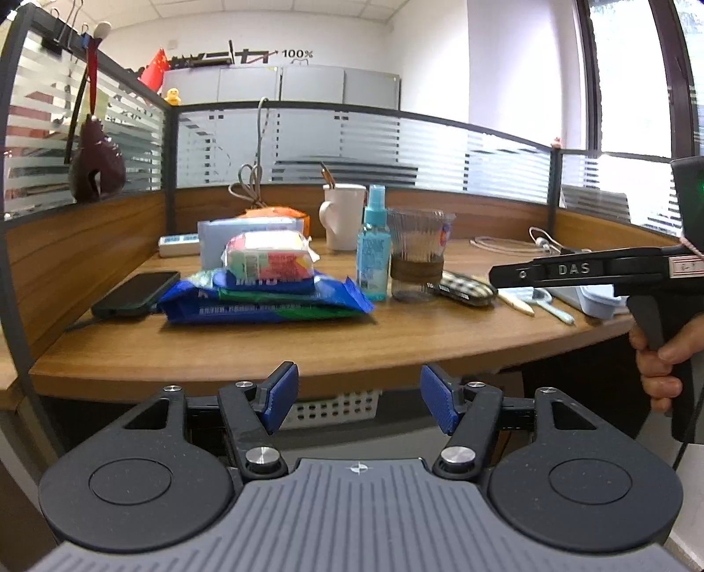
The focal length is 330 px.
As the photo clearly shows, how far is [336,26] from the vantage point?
242.8cm

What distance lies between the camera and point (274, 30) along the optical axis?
2.282 meters

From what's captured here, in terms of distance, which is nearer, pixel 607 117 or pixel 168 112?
pixel 168 112

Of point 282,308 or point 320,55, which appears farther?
point 320,55

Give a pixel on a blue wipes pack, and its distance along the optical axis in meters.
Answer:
(264, 299), 0.333 meters

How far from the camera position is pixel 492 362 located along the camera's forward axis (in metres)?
0.317

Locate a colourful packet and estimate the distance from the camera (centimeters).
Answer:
(269, 258), 33.4 centimeters

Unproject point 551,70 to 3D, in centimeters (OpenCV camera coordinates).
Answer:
(143.3, -164.5, 175.4)

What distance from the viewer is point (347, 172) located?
31.67 inches

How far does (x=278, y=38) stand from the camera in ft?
7.630

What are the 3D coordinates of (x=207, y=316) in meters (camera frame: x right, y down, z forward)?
(-0.158, 0.026, 0.319)

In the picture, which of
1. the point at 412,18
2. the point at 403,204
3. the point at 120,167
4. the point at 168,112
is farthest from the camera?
the point at 412,18

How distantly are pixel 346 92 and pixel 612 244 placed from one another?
2408mm

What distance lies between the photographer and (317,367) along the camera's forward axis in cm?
27.0

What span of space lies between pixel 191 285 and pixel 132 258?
28.6 centimetres

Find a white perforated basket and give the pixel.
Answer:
(339,407)

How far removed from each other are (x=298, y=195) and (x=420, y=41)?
92.99 inches

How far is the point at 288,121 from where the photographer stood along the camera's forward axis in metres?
0.720

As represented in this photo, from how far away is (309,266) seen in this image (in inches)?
13.94

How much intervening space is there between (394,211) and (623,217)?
0.879 meters
